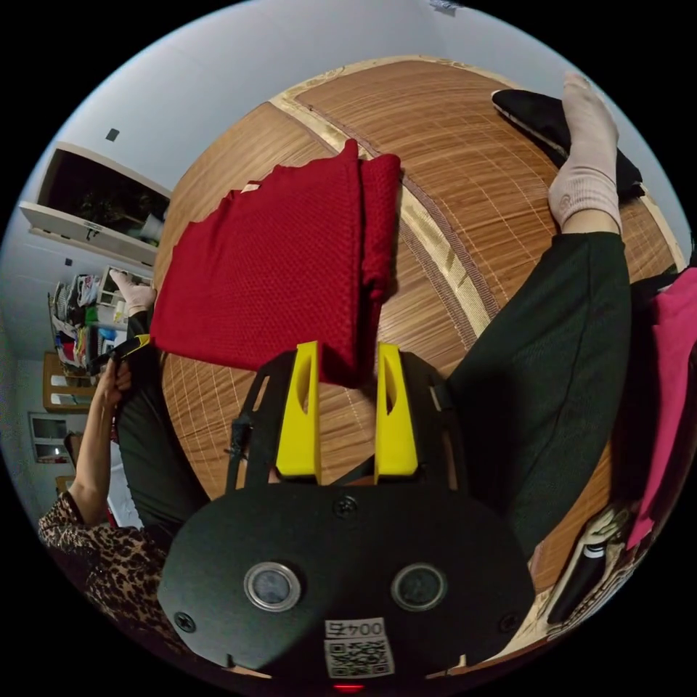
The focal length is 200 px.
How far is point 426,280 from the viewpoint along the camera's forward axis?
8.00 inches

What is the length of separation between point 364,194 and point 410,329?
0.17 meters

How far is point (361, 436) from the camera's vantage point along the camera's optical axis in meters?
0.22

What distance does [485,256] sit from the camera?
0.596 ft

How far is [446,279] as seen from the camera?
0.641ft

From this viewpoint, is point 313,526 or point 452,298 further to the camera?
point 452,298

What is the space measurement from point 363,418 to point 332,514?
0.18 metres

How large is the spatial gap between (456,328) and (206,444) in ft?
1.57

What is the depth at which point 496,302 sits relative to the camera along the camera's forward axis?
176mm

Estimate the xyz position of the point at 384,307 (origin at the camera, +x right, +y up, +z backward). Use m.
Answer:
(0.038, 0.050, -0.218)

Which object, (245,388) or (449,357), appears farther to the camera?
(245,388)

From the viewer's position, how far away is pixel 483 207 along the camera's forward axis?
7.10 inches

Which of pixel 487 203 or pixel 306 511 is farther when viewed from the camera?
pixel 487 203

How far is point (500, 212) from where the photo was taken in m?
0.17

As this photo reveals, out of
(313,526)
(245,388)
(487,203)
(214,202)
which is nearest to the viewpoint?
(313,526)

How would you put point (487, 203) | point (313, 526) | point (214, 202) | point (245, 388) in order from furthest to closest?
point (214, 202) → point (245, 388) → point (487, 203) → point (313, 526)

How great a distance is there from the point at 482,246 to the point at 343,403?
0.24 m

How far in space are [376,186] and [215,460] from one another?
52.2 centimetres

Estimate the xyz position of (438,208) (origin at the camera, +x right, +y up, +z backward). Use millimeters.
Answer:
(109, 177, -198)

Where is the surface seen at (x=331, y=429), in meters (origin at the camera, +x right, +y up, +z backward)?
(-0.023, -0.093, -0.235)

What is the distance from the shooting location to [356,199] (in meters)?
0.19

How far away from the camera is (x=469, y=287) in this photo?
0.19 meters

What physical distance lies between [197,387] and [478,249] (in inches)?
20.40
